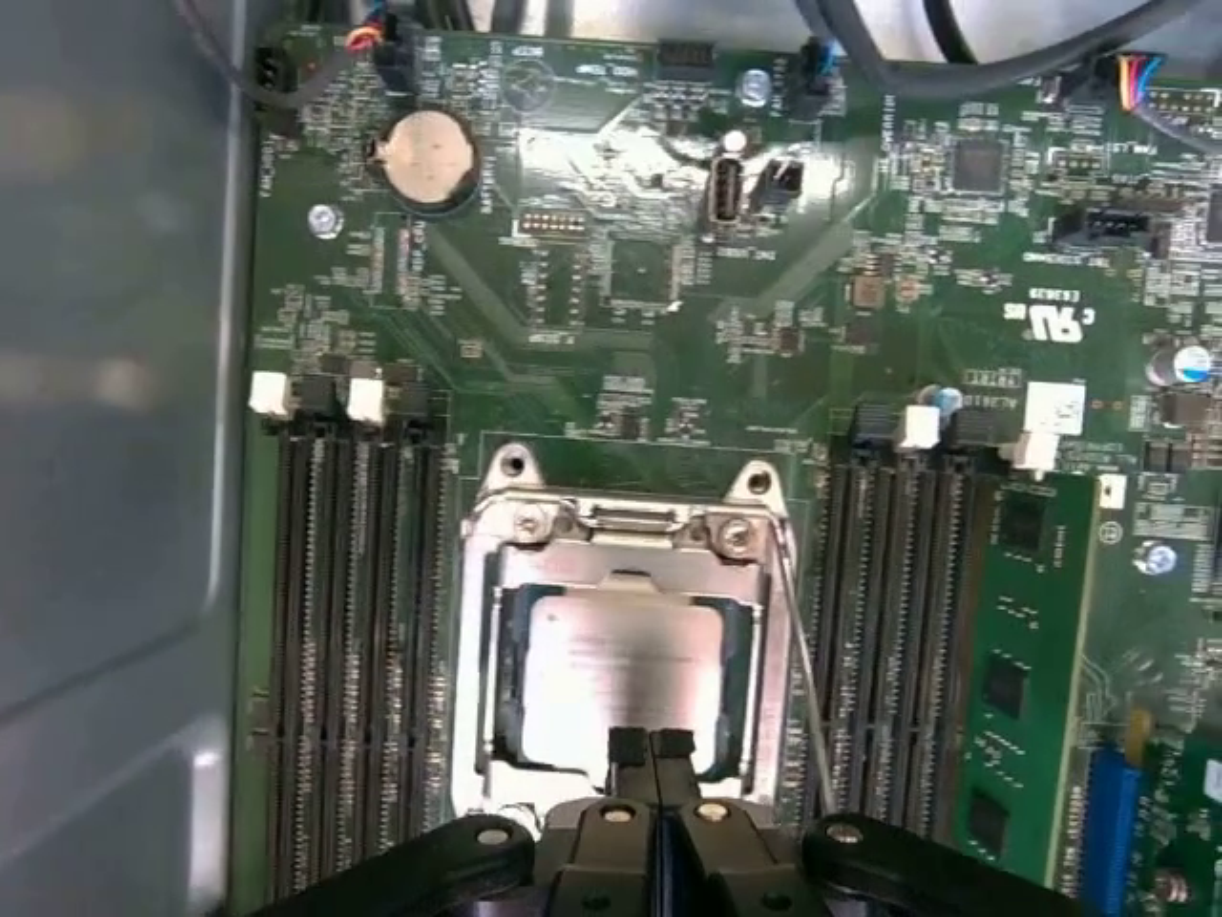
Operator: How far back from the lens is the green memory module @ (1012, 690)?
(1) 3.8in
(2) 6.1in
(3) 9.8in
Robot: 2
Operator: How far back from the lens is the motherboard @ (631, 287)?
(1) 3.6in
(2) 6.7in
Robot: 2
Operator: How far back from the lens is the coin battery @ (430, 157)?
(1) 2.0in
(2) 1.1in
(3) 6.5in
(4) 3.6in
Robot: 3
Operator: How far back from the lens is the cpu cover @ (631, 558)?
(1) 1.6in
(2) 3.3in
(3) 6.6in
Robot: 3
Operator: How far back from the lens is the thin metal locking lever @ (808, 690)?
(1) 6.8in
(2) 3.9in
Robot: 1
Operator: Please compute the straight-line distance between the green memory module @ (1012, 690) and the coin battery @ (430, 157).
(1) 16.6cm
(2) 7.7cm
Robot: 1
